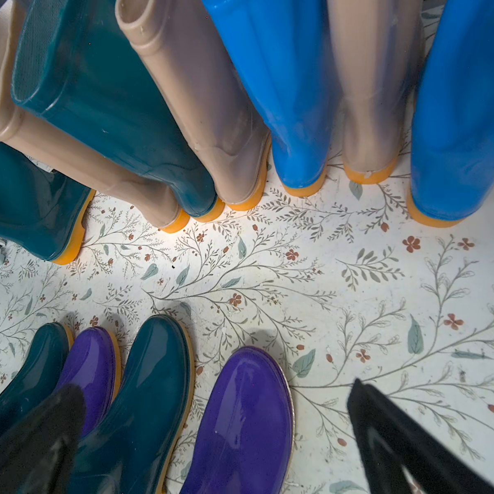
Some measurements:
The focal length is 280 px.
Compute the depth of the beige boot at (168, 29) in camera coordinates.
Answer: Approximately 17.1 cm.
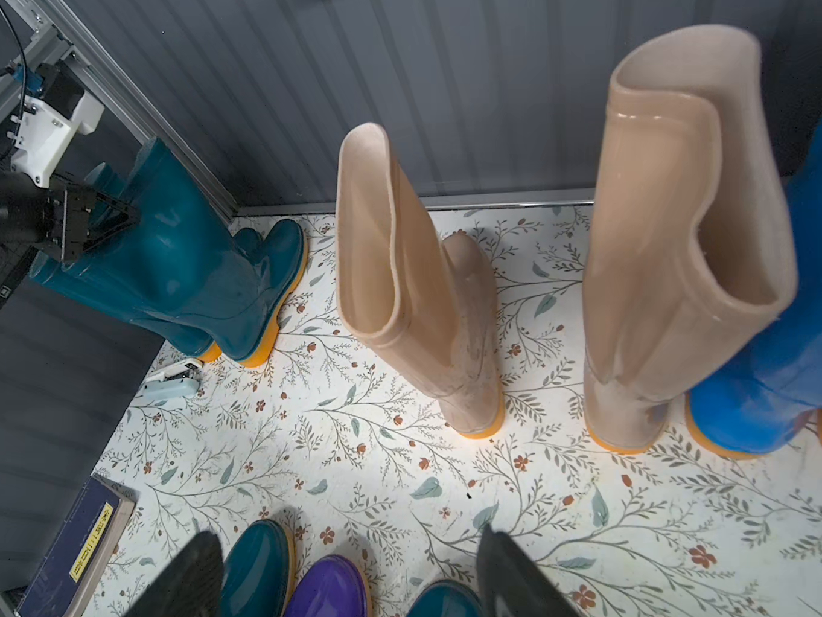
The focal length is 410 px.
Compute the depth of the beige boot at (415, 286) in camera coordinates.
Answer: Approximately 22.9 cm.
